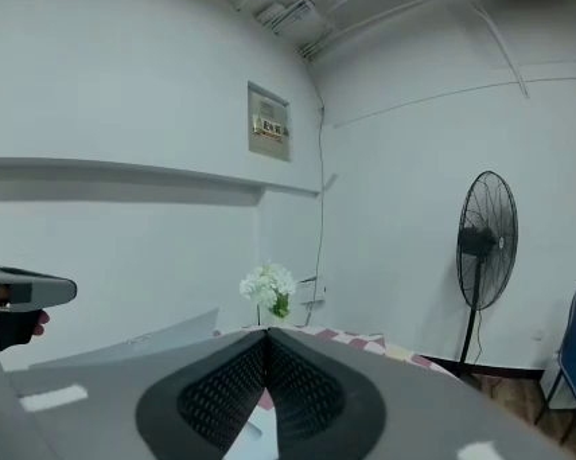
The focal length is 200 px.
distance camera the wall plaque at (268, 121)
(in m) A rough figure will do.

1.44 meters.

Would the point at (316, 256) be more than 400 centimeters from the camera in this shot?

nope

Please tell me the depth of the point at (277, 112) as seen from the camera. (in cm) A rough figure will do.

I'd say 152 centimeters.

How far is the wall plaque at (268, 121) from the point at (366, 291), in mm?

~1580 millimeters

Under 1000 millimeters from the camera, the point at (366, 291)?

nope

